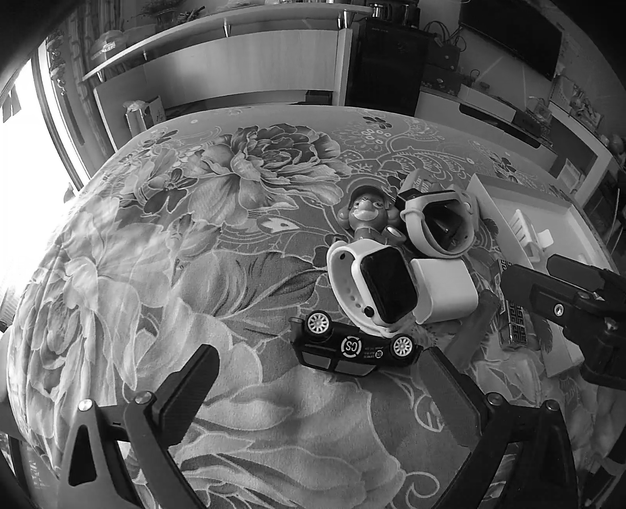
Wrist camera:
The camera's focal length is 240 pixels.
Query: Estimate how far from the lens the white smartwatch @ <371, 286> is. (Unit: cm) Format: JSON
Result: {"value_cm": 11.3}
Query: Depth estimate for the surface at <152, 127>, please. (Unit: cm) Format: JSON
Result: {"value_cm": 33.7}
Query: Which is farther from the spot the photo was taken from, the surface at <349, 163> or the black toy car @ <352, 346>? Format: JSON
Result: {"value": "surface at <349, 163>"}
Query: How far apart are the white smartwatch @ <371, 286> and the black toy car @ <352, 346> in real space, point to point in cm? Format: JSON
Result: {"value_cm": 3.1}
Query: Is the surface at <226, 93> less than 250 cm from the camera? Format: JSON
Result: {"value": true}
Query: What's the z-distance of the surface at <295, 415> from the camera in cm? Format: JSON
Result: {"value_cm": 11.7}
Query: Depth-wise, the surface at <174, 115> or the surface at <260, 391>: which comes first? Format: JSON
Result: {"value": "surface at <260, 391>"}
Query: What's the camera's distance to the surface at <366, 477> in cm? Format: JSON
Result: {"value_cm": 9.7}
